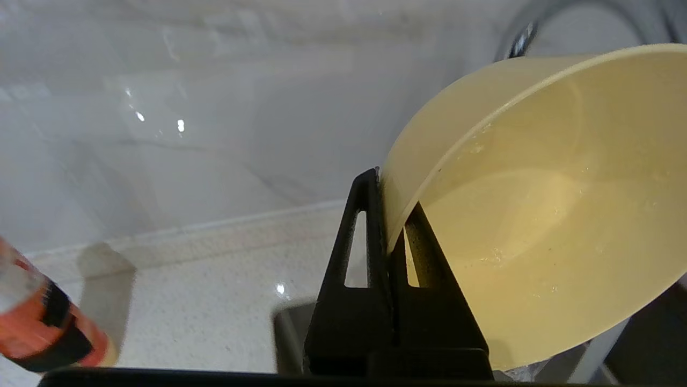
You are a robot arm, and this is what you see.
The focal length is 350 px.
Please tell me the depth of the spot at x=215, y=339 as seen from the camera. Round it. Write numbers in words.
Thirty-eight centimetres
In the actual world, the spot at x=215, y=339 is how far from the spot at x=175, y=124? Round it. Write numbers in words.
Twenty-four centimetres
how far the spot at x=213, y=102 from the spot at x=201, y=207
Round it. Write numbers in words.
Fourteen centimetres
